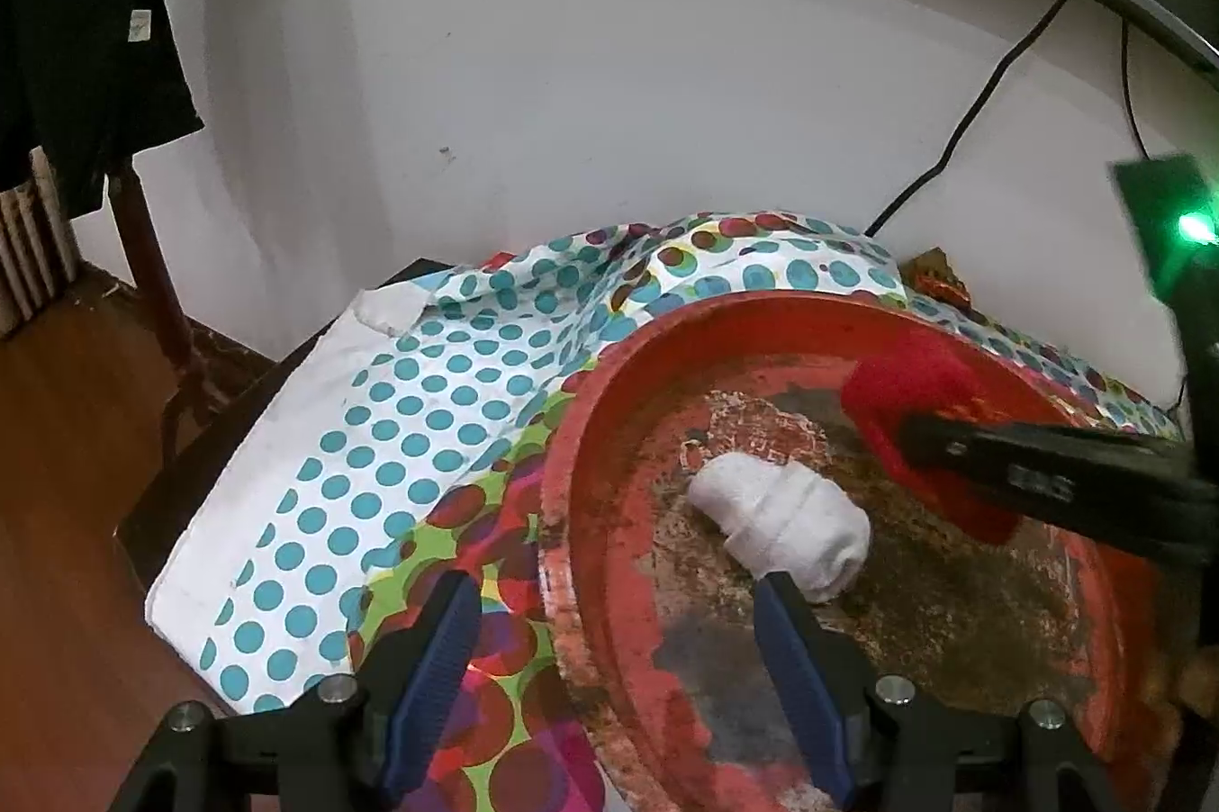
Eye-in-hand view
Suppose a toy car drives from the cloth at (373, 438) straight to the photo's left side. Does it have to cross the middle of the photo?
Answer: No
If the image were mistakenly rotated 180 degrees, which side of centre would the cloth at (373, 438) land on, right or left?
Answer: Right
